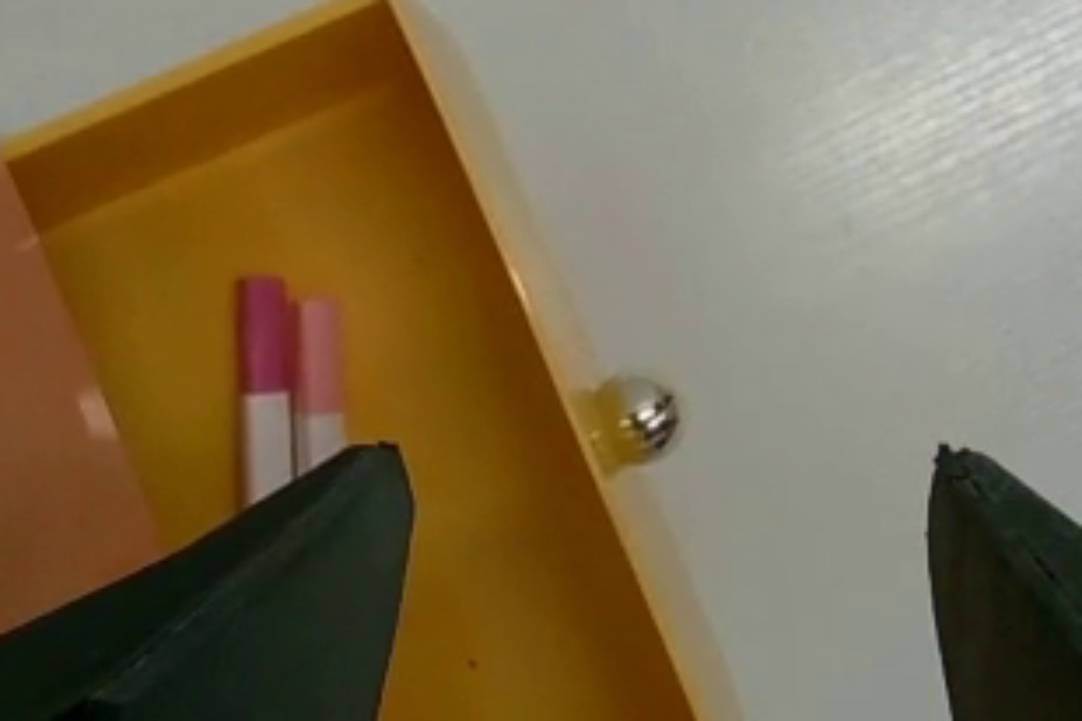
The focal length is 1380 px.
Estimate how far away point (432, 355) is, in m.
0.357
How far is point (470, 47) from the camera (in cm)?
45.5
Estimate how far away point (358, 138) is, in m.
0.354
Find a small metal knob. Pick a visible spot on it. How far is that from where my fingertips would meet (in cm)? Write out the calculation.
Where the fingertips would meet: pixel (654, 480), depth: about 14.9 cm
Small metal knob: pixel (639, 411), depth: about 31.9 cm
Forward = object depth - fingertip depth = 31.9 - 14.9 = 17.0 cm
Right of the fingertips: about -1.1 cm
Down from the fingertips: about 0.5 cm
Total distance = sqrt(forward^2 + right^2 + down^2) = sqrt(17.0^2 + (-1.1)^2 + 0.5^2) = 17.0 cm
